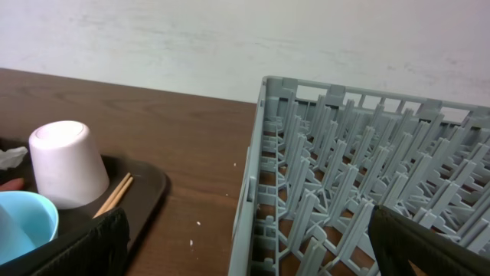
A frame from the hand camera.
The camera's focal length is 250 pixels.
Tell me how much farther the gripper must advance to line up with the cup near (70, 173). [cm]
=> 15.5 cm
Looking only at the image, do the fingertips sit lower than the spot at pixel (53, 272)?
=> no
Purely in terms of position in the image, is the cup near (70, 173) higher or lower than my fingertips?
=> higher
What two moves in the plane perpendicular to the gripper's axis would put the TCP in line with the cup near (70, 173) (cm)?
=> left: 18.9 cm, then down: 7.7 cm
